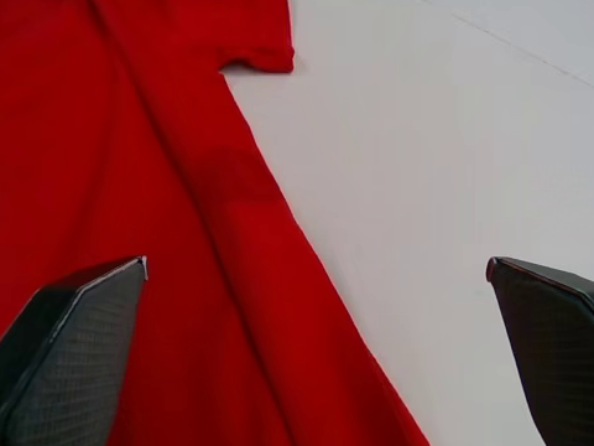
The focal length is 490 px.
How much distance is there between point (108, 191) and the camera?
0.645 feet

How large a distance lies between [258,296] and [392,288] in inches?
1.82

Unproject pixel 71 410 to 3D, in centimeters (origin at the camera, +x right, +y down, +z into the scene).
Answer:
(-3.2, 2.6, 6.7)

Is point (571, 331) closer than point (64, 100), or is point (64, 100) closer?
point (571, 331)

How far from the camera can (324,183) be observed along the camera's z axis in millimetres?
199

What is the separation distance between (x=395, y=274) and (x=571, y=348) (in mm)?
97

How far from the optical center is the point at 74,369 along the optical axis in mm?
68

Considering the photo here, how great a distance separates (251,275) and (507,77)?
0.573 feet

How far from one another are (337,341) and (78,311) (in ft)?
0.316

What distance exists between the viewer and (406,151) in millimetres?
212

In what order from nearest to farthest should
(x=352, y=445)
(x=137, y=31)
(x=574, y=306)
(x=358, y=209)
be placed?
1. (x=574, y=306)
2. (x=352, y=445)
3. (x=358, y=209)
4. (x=137, y=31)

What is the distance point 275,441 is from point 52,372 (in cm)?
8.5

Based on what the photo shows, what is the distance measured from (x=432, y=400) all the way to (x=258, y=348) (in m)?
0.053

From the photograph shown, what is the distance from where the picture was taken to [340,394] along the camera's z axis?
14.0cm

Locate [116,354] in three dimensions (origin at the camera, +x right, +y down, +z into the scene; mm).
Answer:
(-32, 24, 87)

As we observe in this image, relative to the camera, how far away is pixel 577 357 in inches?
2.82

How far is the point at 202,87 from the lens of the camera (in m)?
0.239

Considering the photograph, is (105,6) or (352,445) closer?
(352,445)

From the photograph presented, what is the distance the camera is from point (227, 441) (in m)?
0.133

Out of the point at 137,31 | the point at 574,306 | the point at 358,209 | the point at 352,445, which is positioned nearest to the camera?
the point at 574,306

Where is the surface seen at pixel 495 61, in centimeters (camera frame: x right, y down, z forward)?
(10.6, -8.6, 25.8)

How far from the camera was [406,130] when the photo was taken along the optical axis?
0.725 feet
